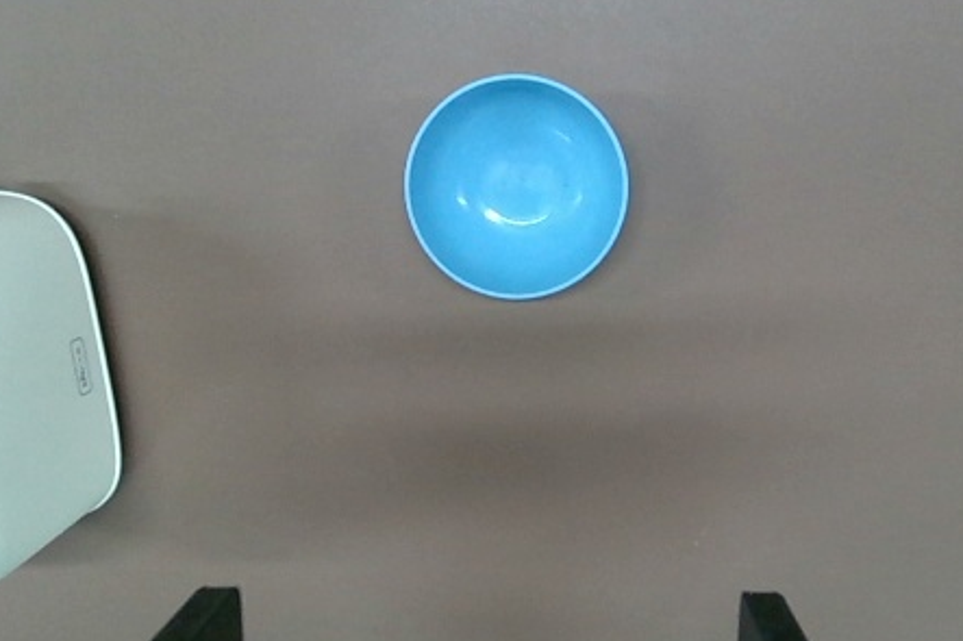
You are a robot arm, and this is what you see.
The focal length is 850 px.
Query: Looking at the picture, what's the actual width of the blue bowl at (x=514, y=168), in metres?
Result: 0.134 m
